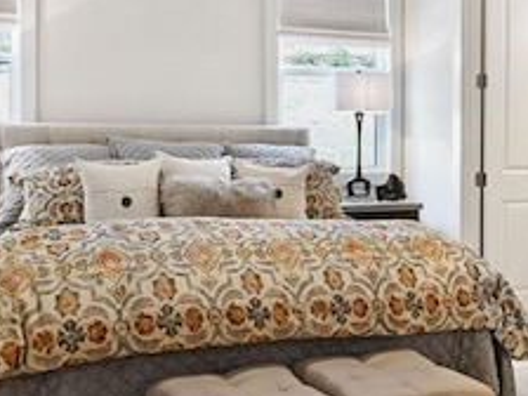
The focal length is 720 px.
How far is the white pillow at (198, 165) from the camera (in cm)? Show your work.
Edge pixels: (160, 164), (231, 169)
True size ≈ 35.6 cm
Apparent size = √((231 − 160)² + (169 − 164)²) = 71 px
Depth = focal length × true size ÷ apparent size = 720 × 35.6 ÷ 71 = 361.0 cm
